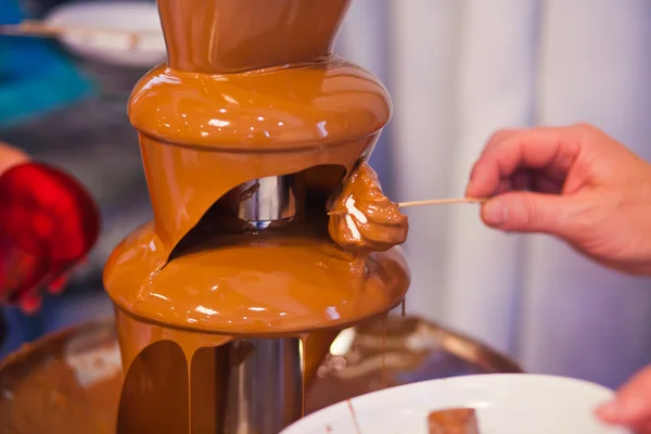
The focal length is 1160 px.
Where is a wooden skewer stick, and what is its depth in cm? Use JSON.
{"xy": [431, 203], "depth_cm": 69.3}
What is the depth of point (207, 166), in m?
0.623
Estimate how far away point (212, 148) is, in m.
0.615
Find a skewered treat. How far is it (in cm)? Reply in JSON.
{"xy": [365, 215], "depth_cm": 63.2}
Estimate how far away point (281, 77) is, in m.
0.631
